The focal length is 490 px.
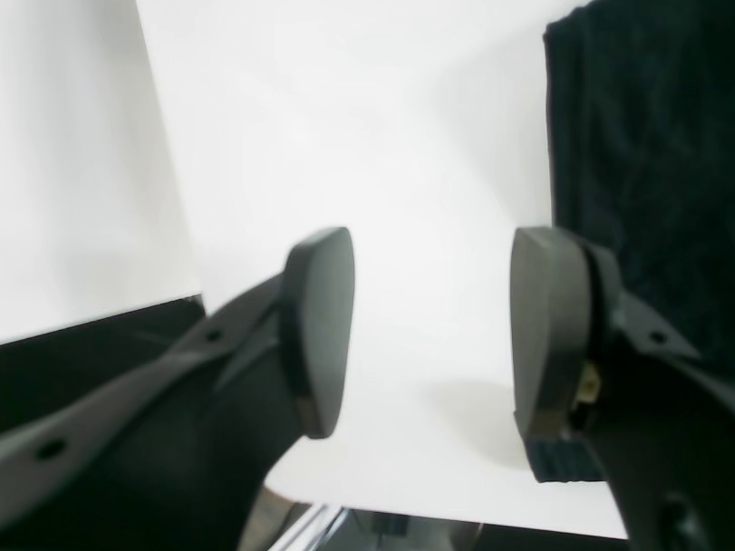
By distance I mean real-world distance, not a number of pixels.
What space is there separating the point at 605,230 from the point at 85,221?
46.8cm

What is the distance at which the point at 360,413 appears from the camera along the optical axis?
12.63 inches

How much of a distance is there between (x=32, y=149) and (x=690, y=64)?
498 millimetres

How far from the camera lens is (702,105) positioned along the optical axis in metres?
0.190

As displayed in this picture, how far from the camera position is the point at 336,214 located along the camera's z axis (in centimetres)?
30.4

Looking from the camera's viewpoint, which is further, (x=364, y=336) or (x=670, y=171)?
(x=364, y=336)

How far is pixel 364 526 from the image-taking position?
2.394 ft

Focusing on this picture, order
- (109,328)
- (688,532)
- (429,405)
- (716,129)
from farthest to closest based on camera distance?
(109,328)
(429,405)
(716,129)
(688,532)

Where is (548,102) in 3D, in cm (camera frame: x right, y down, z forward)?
(8.7, -8.2, 22.7)

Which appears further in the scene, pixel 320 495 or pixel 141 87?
pixel 141 87

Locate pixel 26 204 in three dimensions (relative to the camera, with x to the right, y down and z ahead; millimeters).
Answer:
(-287, -60, 471)

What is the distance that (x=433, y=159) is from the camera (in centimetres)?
26.5

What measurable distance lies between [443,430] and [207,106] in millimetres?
257

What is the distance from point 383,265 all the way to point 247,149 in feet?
0.394

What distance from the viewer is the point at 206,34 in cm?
33.6

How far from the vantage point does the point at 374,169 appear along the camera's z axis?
0.285m

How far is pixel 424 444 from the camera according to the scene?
0.298 metres

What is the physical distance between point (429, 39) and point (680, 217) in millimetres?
153

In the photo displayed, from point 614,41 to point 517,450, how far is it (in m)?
0.213

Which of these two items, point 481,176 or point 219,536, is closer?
point 219,536

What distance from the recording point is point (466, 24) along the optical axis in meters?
0.243

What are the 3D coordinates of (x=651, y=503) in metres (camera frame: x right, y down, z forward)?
(0.045, 0.036, 0.071)

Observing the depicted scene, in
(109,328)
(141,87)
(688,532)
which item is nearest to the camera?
(688,532)
